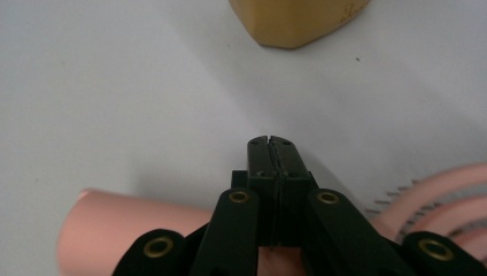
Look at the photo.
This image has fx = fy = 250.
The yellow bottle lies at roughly 12.1 cm from the camera.
